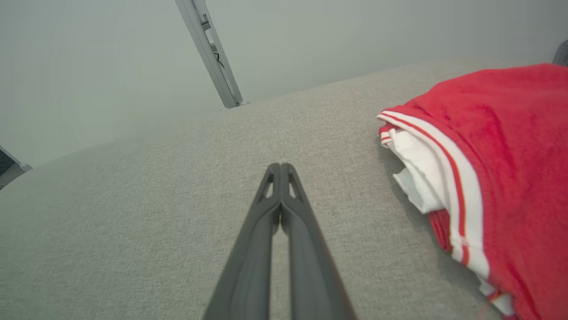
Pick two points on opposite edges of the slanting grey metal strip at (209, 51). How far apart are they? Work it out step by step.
Real size ≈ 6.9 cm
Endpoints: (200, 56), (222, 46)
Size in the image = √((222 − 200)² + (56 − 46)²) = 24 px
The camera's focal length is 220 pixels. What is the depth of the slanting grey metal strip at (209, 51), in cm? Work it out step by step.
Distance = focal length × real size ÷ size in the image = 220 × 6.9 ÷ 24 = 63.2 cm
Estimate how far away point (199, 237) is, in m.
0.193
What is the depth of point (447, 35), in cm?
56.5
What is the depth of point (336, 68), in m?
0.645
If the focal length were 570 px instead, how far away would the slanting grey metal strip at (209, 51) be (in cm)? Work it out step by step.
Distance = focal length × real size ÷ size in the image = 570 × 6.9 ÷ 24 = 163.9 cm
